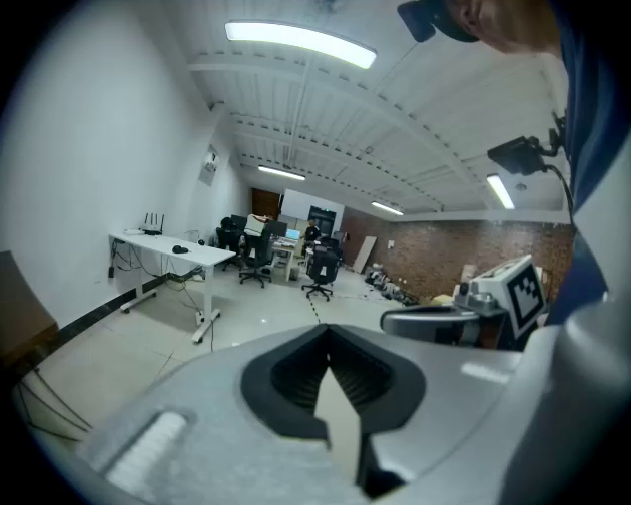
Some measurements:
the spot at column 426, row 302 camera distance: 321.3 cm.
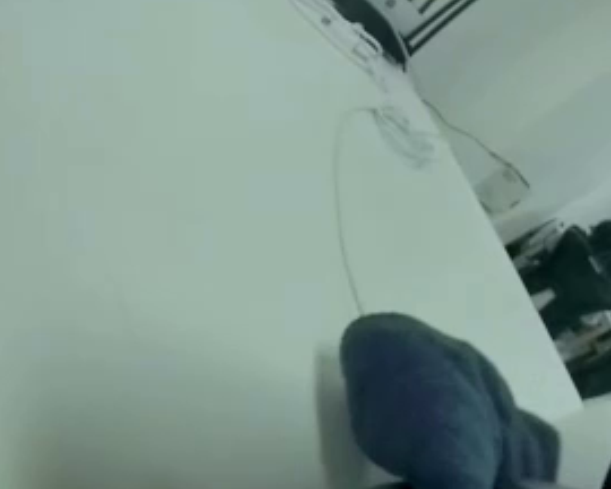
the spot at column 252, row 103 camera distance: 23.6 cm.
